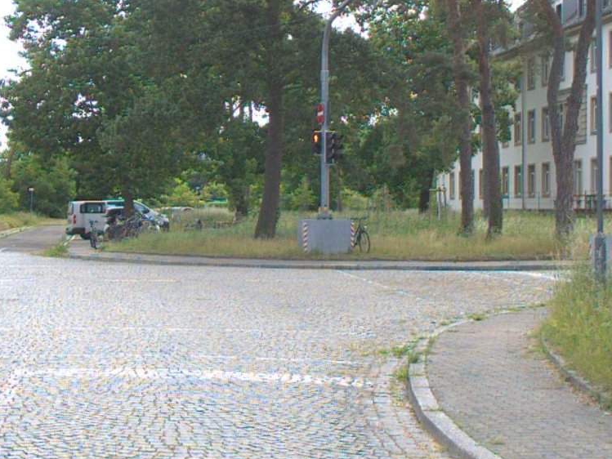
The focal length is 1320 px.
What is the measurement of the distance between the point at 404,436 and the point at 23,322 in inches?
355

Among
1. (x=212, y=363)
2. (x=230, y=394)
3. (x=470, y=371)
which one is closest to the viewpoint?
(x=230, y=394)

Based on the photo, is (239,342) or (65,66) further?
(65,66)

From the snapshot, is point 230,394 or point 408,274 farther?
point 408,274

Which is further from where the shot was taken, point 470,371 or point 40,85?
point 40,85

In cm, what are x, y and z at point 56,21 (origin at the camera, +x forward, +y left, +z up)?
(5735, 1097, 877)

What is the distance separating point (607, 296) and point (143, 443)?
683 centimetres

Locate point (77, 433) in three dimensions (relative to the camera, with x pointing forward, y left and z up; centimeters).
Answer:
(894, 156, -133)

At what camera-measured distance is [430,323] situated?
18.6m

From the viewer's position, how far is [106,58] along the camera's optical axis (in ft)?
177

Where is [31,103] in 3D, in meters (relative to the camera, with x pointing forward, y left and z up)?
(57.40, 12.10, 5.33)

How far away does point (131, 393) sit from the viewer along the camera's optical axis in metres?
11.0

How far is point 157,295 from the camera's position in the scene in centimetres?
2311

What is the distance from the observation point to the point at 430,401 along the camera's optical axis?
10499mm

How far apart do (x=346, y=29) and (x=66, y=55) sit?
17437mm

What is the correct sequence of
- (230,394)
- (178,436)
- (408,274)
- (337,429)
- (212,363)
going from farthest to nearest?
(408,274)
(212,363)
(230,394)
(337,429)
(178,436)

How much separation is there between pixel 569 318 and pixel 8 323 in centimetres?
745

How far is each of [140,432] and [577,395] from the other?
12.1 feet

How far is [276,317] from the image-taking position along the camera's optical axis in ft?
61.7

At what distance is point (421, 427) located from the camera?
9885 millimetres

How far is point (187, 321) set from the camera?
17857mm

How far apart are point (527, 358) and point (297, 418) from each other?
3948 millimetres

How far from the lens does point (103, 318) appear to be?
17.8 meters
